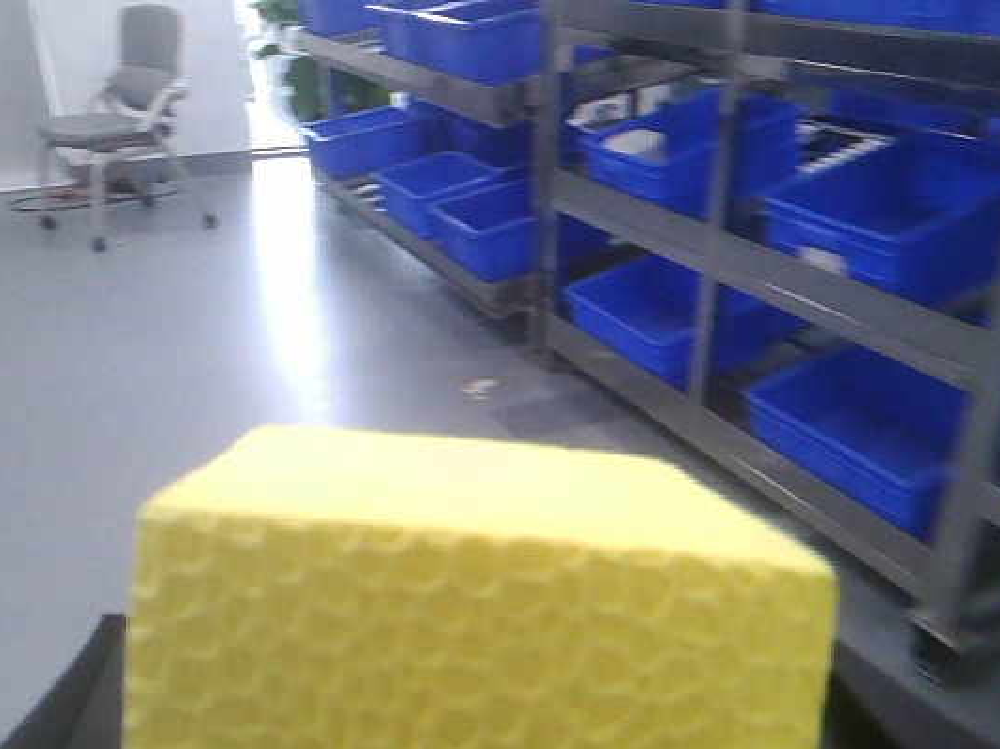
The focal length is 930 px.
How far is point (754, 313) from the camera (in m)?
2.059
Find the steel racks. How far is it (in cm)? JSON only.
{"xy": [712, 320], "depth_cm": 188.5}
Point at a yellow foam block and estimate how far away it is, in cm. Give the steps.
Location: (477, 642)
Opposite edges: (127, 664), (829, 664)
Span in the image = 829 - 127 = 702 px
True span ≈ 5.8 cm
Distance from the camera = focal length × true span / span in the image = 930 × 5.8 / 702 = 7.7 cm
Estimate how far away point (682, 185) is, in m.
1.970
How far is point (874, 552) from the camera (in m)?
1.591
